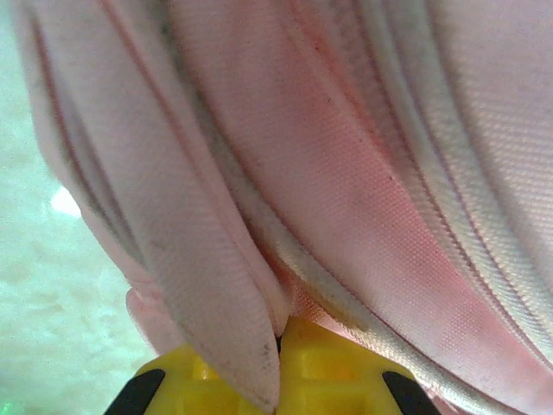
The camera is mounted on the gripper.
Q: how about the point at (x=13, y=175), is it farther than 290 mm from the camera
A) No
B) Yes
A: A
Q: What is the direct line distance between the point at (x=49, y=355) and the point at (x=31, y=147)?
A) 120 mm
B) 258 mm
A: A
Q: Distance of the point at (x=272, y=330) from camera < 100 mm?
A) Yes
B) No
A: A
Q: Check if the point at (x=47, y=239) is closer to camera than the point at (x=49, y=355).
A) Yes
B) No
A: A
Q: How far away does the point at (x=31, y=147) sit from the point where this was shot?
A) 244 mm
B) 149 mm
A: B
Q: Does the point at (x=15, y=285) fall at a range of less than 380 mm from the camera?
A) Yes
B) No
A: A
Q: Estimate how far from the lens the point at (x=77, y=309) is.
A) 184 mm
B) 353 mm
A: A
